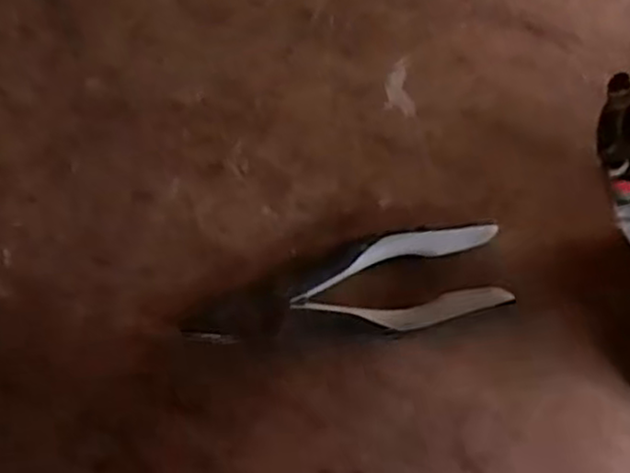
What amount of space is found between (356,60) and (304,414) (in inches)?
9.02

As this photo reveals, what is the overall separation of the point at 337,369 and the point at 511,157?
174 millimetres

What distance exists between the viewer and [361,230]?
463 millimetres

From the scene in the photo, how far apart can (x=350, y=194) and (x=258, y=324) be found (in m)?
0.102

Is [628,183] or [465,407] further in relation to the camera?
[465,407]

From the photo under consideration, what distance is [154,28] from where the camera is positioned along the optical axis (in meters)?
0.469

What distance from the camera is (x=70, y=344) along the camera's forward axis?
440mm

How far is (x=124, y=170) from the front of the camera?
452mm

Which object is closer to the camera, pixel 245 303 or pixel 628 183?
pixel 628 183

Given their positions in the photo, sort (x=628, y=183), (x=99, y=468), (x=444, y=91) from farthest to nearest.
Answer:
(x=444, y=91) → (x=99, y=468) → (x=628, y=183)

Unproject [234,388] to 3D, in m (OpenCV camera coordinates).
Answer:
(-0.050, 0.094, 0.441)

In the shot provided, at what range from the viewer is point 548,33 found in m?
0.485

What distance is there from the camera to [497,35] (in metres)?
0.483

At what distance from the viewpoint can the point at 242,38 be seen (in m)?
0.471

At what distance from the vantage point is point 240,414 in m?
0.440

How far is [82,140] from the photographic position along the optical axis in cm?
45.4

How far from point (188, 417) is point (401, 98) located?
24.5 centimetres

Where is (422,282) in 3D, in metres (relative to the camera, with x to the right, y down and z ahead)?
(0.064, 0.028, 0.455)

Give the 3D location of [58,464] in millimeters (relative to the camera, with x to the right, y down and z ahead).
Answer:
(-161, 144, 432)

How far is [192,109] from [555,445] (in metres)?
0.305

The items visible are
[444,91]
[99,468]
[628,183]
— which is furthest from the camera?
[444,91]

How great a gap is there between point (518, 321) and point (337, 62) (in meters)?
0.198
